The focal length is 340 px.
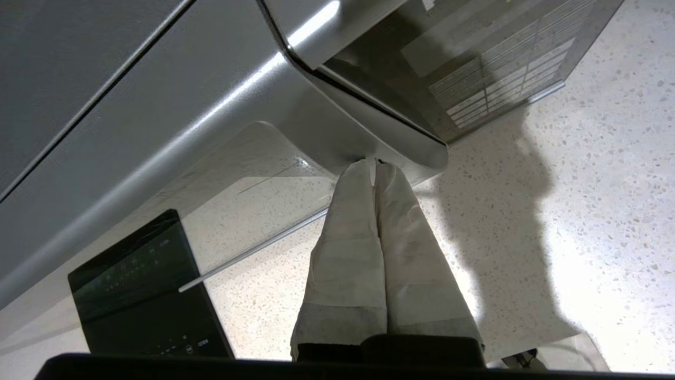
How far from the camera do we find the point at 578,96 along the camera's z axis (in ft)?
0.927

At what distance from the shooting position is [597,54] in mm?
275

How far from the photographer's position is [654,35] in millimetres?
258

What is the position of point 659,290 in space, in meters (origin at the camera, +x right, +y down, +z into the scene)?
(0.263, 0.080, 0.273)

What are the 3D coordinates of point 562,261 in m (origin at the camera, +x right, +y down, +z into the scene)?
(0.200, 0.062, 0.298)

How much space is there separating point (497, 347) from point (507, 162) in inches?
6.95

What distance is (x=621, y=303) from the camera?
0.284 metres

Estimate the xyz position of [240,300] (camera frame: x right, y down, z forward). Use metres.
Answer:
(-0.129, 0.143, 0.446)

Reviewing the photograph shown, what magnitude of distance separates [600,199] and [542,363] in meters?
0.159

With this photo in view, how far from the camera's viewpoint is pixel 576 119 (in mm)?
285

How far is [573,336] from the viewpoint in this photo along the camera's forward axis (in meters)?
0.299

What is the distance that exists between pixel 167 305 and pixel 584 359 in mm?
512

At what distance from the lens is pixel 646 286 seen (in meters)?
0.276

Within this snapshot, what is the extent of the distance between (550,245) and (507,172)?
0.247 feet

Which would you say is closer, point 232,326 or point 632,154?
point 632,154

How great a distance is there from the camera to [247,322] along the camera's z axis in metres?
0.443

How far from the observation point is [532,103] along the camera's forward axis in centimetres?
27.0

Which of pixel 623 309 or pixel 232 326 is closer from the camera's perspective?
pixel 623 309

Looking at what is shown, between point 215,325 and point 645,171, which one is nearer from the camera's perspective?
point 645,171

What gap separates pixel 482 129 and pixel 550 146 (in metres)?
0.059

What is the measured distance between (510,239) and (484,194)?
1.88 inches
